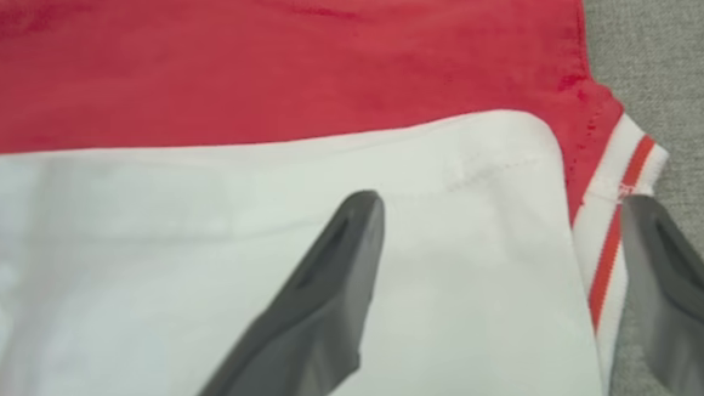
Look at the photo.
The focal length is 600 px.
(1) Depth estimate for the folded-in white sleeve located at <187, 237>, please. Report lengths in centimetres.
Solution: Around 14.9 cm
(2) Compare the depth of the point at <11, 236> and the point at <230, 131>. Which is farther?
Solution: The point at <230, 131>
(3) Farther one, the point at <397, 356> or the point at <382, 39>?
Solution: The point at <382, 39>
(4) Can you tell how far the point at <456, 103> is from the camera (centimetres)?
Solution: Around 15.2 cm
